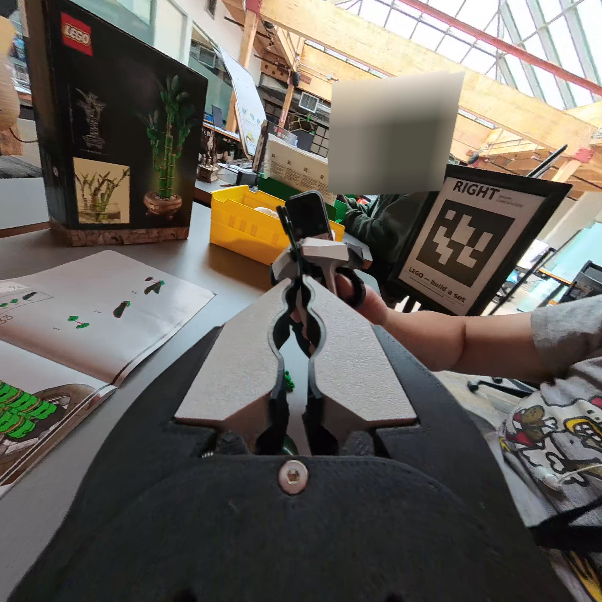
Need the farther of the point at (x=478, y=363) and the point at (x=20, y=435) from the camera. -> The point at (x=478, y=363)
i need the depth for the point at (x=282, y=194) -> 82.1 cm
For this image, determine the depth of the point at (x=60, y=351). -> 22.6 cm
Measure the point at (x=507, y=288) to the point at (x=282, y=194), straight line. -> 476.6 cm
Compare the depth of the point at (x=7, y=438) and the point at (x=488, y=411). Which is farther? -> The point at (x=488, y=411)
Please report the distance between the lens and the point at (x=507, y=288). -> 412.8 cm
